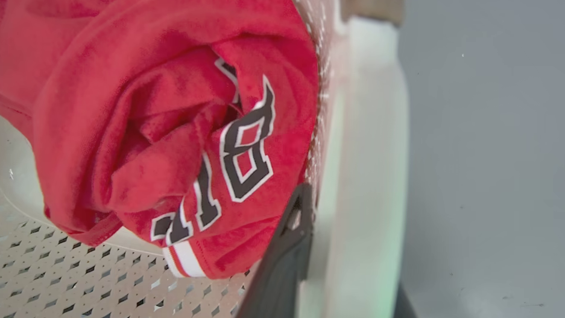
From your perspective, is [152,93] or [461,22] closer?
[152,93]

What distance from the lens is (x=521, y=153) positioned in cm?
41.3

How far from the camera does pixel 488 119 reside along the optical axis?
412 mm

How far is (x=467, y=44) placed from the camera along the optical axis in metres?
0.394

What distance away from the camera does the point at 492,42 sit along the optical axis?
387mm

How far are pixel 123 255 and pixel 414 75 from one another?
0.410 m

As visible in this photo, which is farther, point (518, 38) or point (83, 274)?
point (518, 38)

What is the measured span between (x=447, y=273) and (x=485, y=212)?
5.09 inches

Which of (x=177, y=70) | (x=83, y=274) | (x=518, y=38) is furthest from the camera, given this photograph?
(x=518, y=38)

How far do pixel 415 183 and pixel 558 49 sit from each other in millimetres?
270

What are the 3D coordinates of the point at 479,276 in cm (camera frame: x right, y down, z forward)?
(34.0, 20.4, 47.0)

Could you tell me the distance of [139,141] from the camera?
0.153m

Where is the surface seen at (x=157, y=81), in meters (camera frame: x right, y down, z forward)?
(-0.056, -0.035, 0.144)

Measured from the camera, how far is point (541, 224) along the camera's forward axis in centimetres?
42.4

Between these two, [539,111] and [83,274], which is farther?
[539,111]

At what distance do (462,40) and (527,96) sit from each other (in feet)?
0.420

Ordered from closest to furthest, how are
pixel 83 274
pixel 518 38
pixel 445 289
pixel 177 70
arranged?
pixel 177 70 < pixel 83 274 < pixel 518 38 < pixel 445 289

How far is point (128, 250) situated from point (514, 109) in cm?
50.7

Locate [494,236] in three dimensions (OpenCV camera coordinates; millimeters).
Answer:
(352, 128, 452)

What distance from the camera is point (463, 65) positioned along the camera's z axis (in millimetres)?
402

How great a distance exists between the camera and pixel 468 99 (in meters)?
0.412

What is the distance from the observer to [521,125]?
40.4 centimetres

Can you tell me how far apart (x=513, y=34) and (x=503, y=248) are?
336 millimetres
